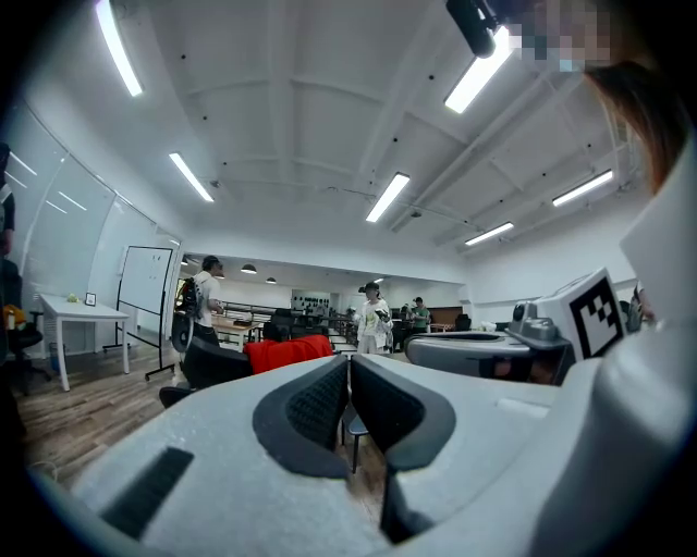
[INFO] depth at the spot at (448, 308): 19 feet
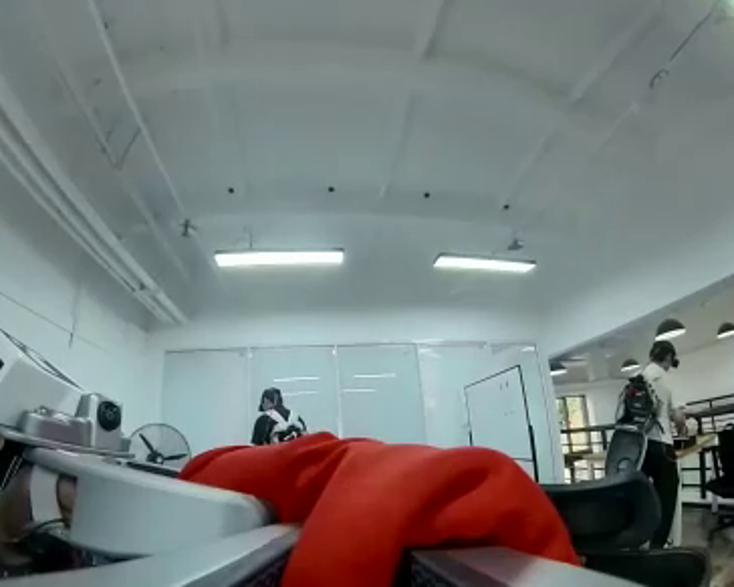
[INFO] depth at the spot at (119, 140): 8 feet
